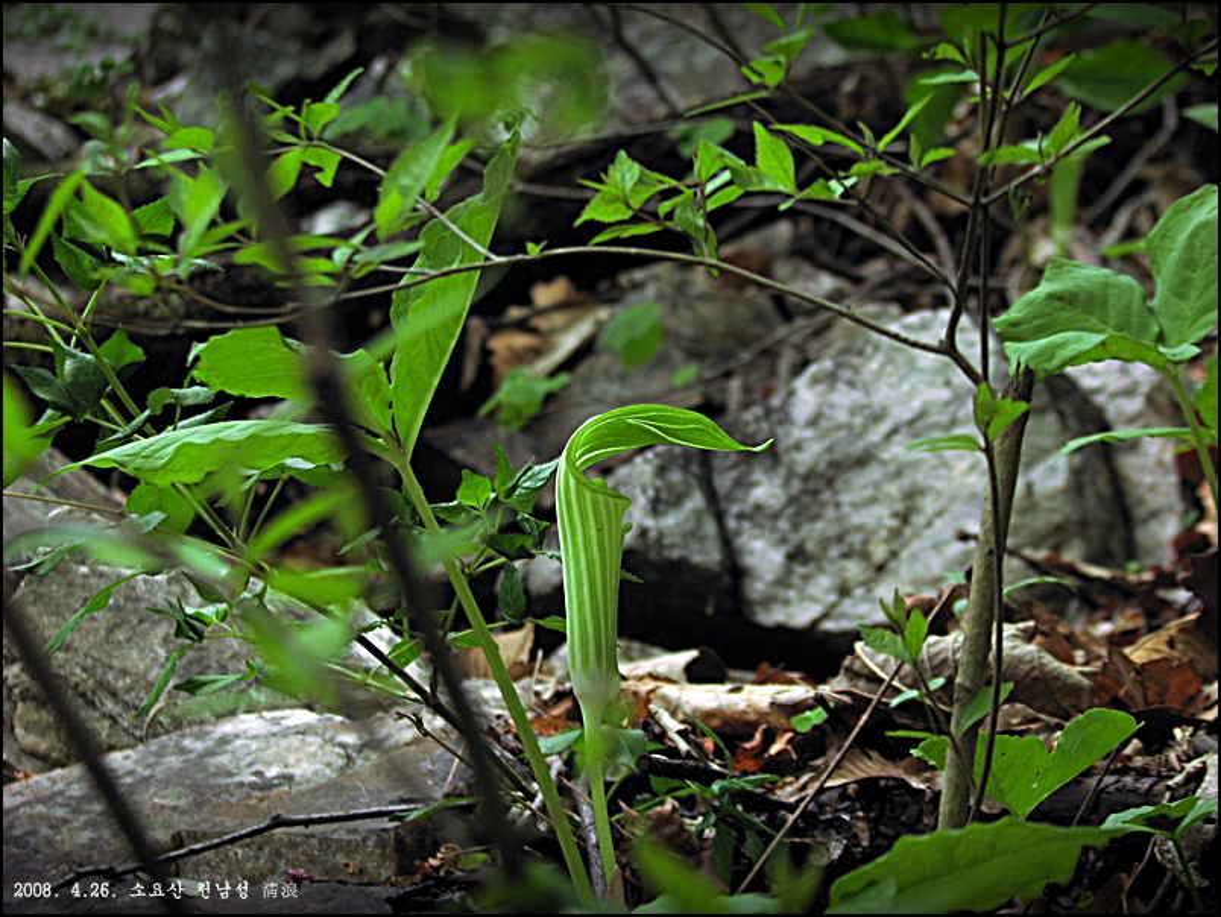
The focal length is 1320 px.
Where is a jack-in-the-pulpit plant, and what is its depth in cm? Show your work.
Position in the image: (606, 554)
Opposite edges: (606, 873), (638, 404)
Size in the image = √((638 - 606)² + (873 - 404)²) = 470 px
Real size ≈ 19.8 cm
Distance from the camera = focal length × real size / size in the image = 1320 × 19.8 / 470 = 55.6 cm
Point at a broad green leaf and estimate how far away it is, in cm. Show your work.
Position in the image: (442, 298)
Opposite edges: (403, 447), (515, 131)
Size in the image = √((515 - 403)² + (447 - 131)²) = 335 px
Real size ≈ 13.9 cm
Distance from the camera = focal length × real size / size in the image = 1320 × 13.9 / 335 = 54.8 cm
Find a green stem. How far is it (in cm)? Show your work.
Position in the image: (507, 694)
Opposite edges: (404, 460), (593, 898)
Size in the image = √((593 - 404)² + (898 - 460)²) = 477 px
Real size ≈ 19.3 cm
Distance from the camera = focal length × real size / size in the image = 1320 × 19.3 / 477 = 53.4 cm
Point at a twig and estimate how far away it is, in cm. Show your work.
Position in the image: (831, 765)
Opposite edges: (740, 893), (952, 592)
Size in the image = √((952 - 740)² + (893 - 592)²) = 368 px
Real size ≈ 17.4 cm
Distance from the camera = focal length × real size / size in the image = 1320 × 17.4 / 368 = 62.4 cm
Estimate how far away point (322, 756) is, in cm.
80.3
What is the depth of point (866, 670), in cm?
90.6
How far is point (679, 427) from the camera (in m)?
0.556
